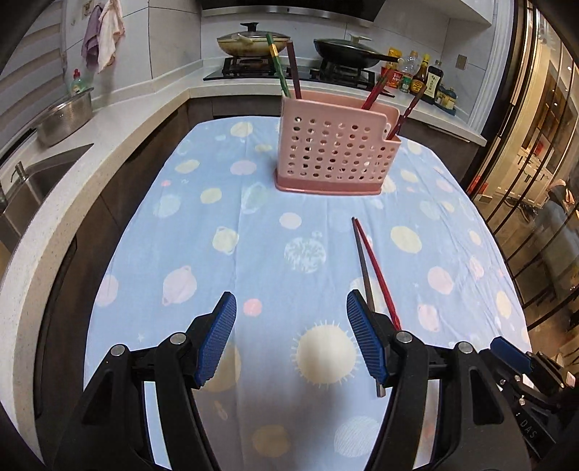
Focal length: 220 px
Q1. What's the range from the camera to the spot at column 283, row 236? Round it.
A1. Around 28 centimetres

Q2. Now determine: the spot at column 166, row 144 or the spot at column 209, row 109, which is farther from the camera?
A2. The spot at column 209, row 109

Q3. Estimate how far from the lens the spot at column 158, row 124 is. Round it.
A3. Around 45 centimetres

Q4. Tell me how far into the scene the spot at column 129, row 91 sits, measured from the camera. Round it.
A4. Around 53 centimetres

